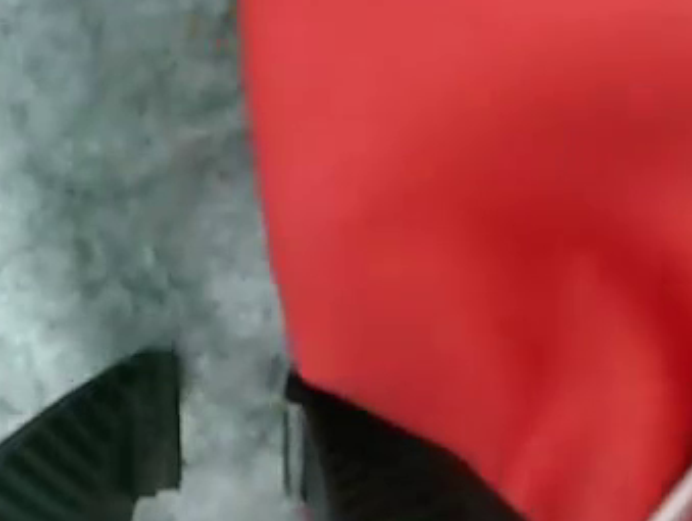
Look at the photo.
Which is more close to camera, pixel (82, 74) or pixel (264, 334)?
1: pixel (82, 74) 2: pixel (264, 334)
1
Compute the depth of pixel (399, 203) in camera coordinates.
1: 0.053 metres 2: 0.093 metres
2
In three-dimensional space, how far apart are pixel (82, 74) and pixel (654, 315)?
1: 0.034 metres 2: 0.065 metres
2
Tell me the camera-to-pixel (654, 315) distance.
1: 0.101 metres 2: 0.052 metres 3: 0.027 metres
1
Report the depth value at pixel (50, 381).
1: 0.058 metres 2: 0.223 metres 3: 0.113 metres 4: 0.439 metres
3
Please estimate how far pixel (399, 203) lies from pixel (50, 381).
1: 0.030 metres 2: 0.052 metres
2
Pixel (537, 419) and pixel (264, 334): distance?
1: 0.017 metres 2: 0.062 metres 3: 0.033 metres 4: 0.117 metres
3
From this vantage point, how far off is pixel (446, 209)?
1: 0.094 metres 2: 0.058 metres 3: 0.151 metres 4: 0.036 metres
1
